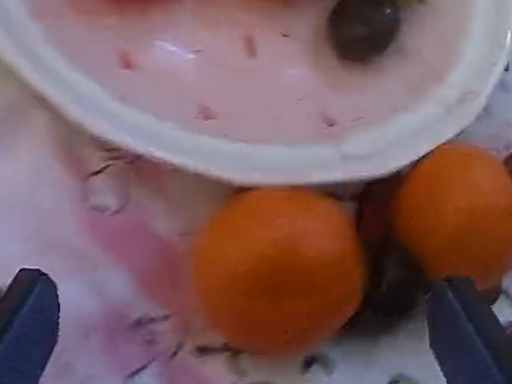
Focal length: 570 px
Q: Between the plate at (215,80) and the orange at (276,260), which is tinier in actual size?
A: the orange
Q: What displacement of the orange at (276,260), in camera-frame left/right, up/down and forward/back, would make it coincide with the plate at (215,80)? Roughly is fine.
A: left by 2 cm, up by 4 cm, forward by 5 cm
